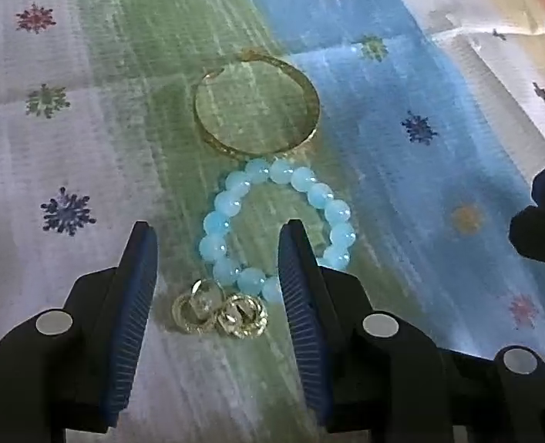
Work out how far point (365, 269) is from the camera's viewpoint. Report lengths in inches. 8.4
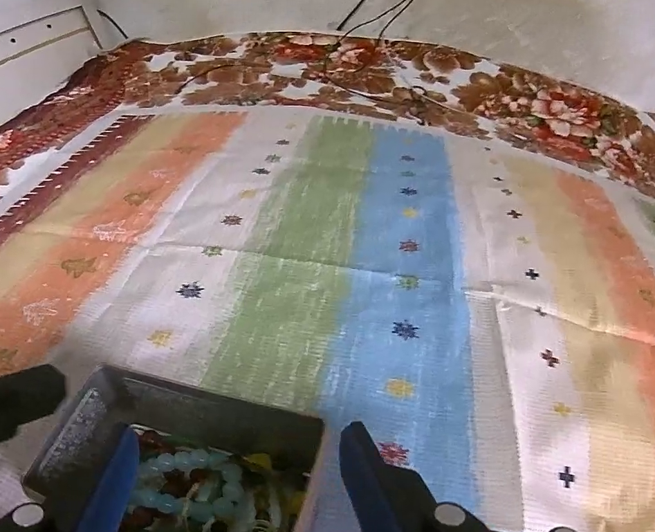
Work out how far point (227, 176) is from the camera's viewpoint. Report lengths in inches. 21.3
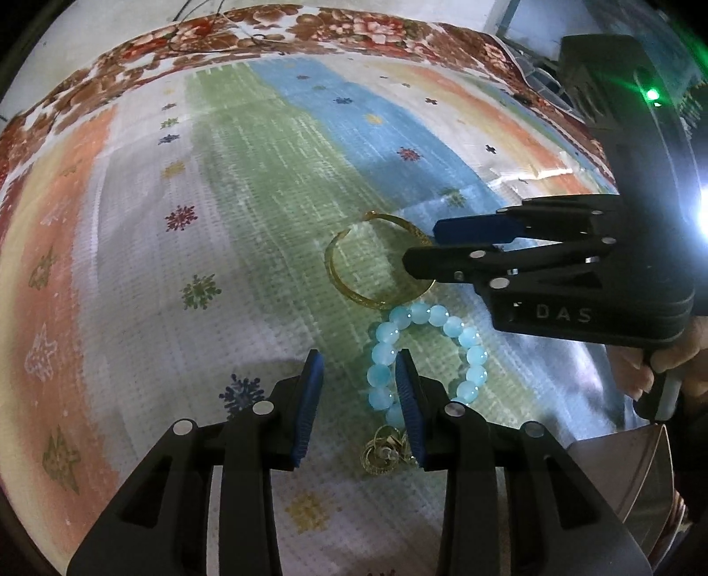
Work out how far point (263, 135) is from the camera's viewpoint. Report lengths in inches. 7.7
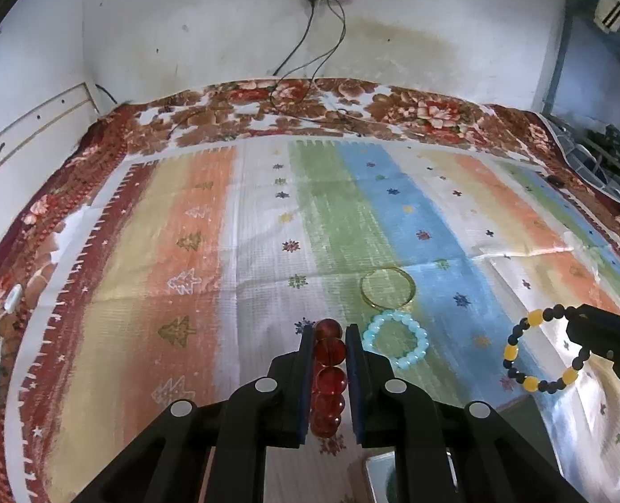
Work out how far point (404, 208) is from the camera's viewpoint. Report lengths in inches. 16.7
